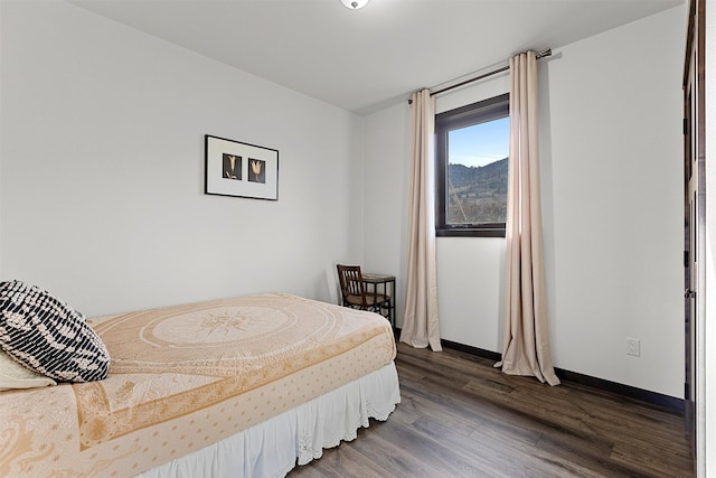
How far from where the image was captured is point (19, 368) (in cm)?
112

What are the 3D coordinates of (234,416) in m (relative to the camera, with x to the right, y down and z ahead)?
(-0.53, 0.76, 1.39)

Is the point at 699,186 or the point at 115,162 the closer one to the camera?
the point at 699,186

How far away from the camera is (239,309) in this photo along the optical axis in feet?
8.02

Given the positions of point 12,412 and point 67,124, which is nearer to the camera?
point 12,412

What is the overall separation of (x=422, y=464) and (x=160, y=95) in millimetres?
3047

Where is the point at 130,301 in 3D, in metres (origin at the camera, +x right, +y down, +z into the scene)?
(-1.67, 0.46, 2.40)

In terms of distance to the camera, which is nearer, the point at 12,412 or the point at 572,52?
the point at 12,412

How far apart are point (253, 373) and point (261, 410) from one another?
0.17 metres

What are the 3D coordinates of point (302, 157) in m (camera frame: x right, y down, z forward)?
(-0.60, -0.88, 3.53)

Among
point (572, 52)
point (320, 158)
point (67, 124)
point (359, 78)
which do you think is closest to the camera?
point (67, 124)

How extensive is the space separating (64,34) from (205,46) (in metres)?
0.88

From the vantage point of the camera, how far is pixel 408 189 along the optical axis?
11.8ft

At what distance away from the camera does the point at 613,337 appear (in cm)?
238

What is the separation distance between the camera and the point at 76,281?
7.14 feet

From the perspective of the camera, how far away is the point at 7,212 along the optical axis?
6.35 feet

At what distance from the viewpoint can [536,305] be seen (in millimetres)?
2592

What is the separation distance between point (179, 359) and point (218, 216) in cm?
162

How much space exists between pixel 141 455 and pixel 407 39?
9.56ft

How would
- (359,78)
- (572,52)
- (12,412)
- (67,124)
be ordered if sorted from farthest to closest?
(359,78) → (572,52) → (67,124) → (12,412)

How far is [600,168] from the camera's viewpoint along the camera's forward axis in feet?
7.93

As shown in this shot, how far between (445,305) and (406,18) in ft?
8.22

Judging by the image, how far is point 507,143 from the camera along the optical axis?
3.00 m
